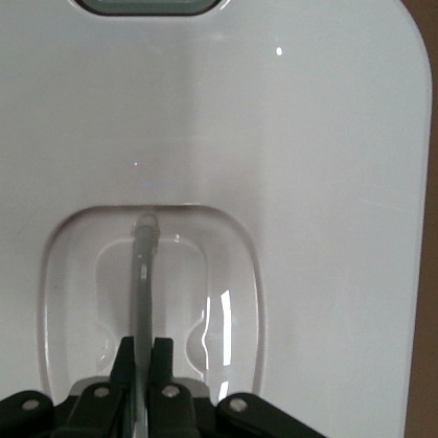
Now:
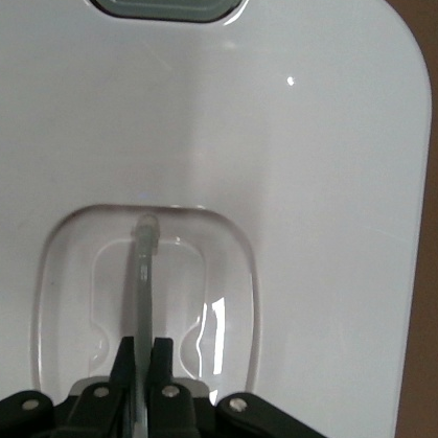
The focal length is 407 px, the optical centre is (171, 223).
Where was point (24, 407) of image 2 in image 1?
on the gripper
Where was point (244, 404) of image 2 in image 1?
on the gripper
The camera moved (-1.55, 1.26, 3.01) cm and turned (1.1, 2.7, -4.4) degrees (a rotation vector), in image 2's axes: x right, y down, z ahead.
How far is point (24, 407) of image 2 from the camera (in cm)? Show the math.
Match in image 1: it moves with the camera, so can't triangulate
Depth by eye ≈ 10.9 cm
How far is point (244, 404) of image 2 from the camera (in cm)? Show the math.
Match in image 1: it moves with the camera, so can't triangulate
Depth by eye ≈ 11.0 cm
